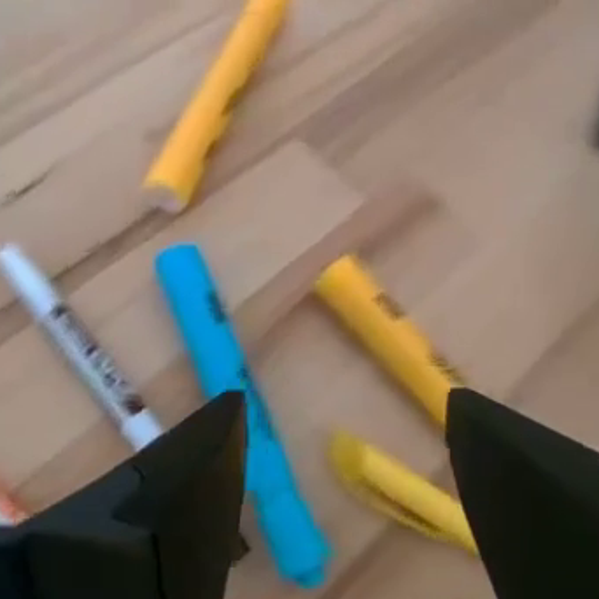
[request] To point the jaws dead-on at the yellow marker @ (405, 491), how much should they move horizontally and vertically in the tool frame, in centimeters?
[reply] right by 2.5 and down by 6.3
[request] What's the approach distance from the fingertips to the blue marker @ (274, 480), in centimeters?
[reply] 5.9
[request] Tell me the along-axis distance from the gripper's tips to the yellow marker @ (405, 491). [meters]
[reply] 0.063
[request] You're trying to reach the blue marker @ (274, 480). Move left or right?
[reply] left
